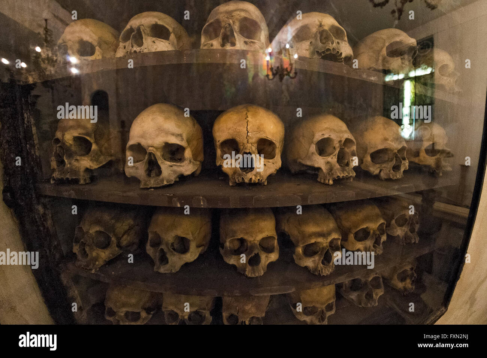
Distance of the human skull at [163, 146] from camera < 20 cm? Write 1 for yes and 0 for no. 0
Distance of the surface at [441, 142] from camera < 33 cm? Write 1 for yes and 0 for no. 0
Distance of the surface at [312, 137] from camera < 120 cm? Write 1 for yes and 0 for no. 1
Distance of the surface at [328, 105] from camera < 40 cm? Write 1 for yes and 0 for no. 0
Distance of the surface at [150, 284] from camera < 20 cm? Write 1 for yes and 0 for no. 0
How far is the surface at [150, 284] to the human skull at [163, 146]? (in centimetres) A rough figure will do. about 28 cm
